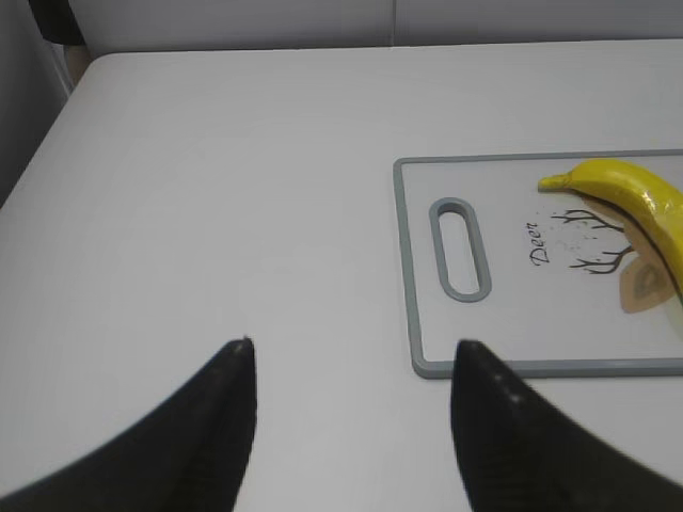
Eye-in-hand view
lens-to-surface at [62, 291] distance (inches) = 17.5
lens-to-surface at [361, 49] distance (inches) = 26.5
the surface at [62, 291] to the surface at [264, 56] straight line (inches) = 15.3
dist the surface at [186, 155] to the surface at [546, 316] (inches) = 15.2
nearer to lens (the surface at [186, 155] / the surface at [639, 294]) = surface at [639, 294]
